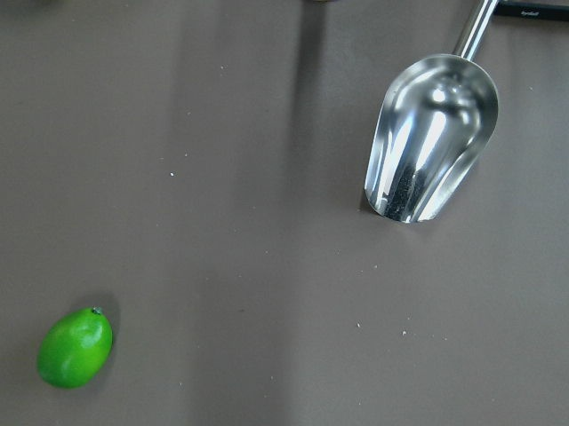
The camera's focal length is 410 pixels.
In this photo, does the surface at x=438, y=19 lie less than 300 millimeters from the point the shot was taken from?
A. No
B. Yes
A
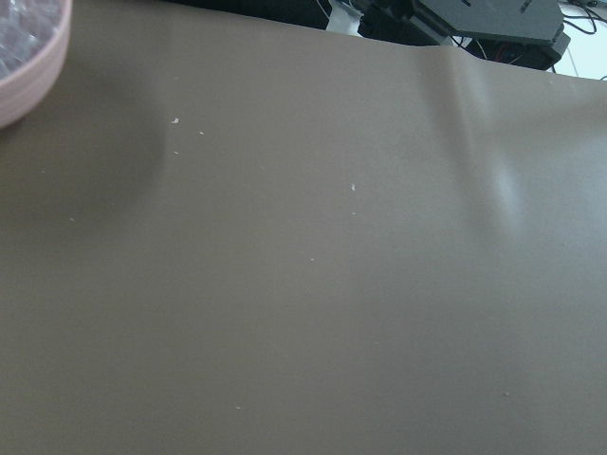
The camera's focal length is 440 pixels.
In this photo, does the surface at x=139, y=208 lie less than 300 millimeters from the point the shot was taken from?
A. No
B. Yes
A
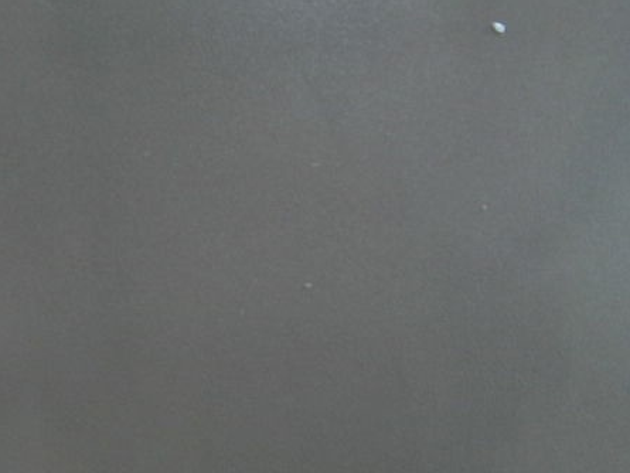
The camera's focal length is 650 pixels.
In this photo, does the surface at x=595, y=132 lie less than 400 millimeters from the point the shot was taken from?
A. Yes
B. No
A
